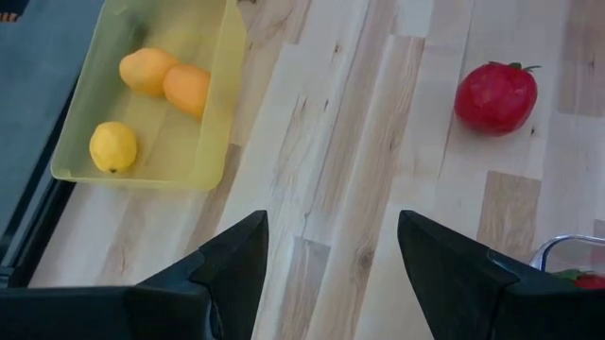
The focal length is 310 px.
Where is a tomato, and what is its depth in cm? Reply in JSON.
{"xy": [496, 94], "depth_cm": 25.9}
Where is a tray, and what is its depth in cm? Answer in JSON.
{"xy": [192, 27], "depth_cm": 44.0}
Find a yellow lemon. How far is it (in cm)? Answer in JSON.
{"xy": [112, 146], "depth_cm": 36.8}
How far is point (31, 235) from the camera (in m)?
0.389
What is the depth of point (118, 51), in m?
0.421
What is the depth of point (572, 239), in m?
0.270
